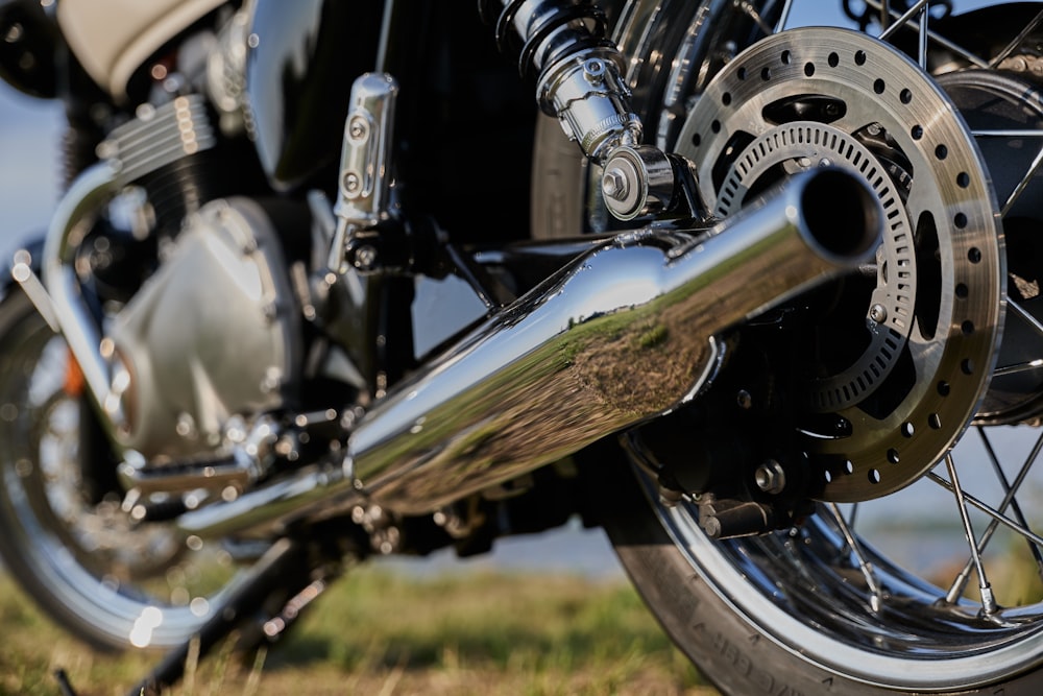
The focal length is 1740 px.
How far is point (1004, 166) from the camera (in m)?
1.184
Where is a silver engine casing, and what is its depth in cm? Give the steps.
Location: (208, 336)
Edges: (158, 461), (258, 205)
Size in pixels = sqrt((258 - 158)^2 + (461 - 205)^2) = 275 px
Real size: about 25.7 cm
Distance from the camera = focal length * real size / size in pixels = 1740 * 25.7 / 275 = 162.6 cm
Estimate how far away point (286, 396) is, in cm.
153.0
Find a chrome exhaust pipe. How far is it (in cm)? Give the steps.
Location: (581, 357)
Edges: (200, 534), (873, 195)
Size in pixels = sqrt((873 - 200)^2 + (534 - 195)^2) = 754 px
Real size: about 50.9 cm
Distance from the camera = focal length * real size / size in pixels = 1740 * 50.9 / 754 = 117.5 cm
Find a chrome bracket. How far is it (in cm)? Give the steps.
Location: (365, 175)
Edges: (355, 267), (376, 73)
Size in pixels = sqrt((376 - 355)^2 + (267 - 73)^2) = 195 px
Real size: about 15.3 cm
Distance from the camera = focal length * real size / size in pixels = 1740 * 15.3 / 195 = 136.5 cm
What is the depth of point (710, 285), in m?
1.073
